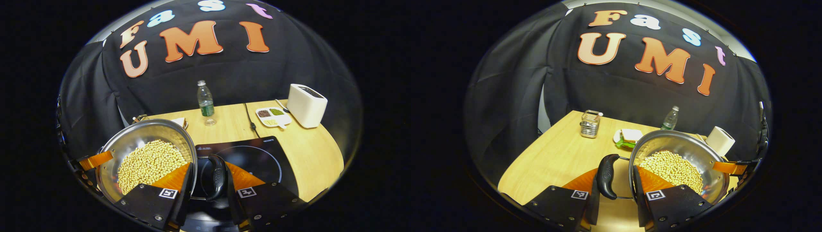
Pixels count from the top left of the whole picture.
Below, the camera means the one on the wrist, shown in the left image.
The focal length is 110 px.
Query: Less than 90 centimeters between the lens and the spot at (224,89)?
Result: yes
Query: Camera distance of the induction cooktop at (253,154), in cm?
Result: 24.1 centimeters
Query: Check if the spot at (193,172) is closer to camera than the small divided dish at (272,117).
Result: yes
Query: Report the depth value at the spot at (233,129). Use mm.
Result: 433 millimeters
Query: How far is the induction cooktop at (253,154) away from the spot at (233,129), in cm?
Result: 20.0 centimeters
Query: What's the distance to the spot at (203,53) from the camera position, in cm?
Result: 49.6 centimeters
